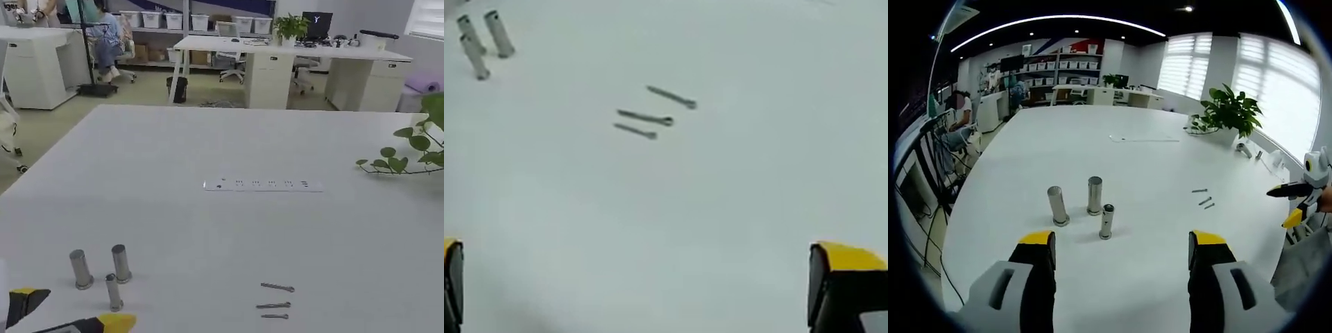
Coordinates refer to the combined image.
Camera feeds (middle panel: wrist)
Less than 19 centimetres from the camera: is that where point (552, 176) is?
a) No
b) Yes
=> a
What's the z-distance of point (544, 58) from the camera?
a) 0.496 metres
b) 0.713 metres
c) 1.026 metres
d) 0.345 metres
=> d
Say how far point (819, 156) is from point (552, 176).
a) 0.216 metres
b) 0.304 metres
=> a
